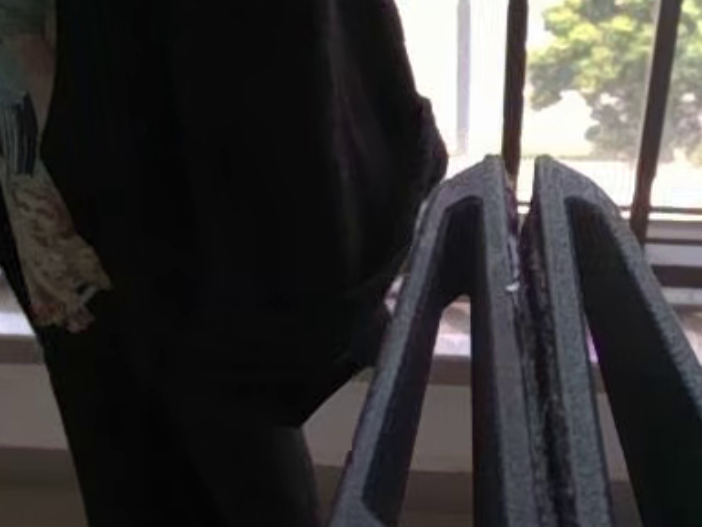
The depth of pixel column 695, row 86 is 1087mm.
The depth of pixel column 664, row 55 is 1055mm.
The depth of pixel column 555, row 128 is 1143mm.
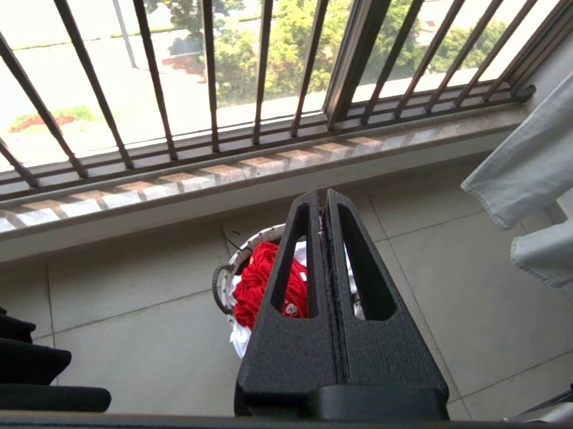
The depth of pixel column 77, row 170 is 1093mm.
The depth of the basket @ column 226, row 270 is 1054mm.
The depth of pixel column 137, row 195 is 1198mm.
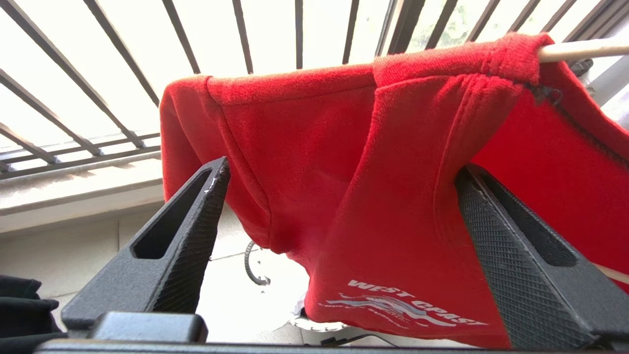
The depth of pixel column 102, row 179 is 1043mm.
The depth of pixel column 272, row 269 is 888mm.
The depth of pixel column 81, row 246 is 1228mm.
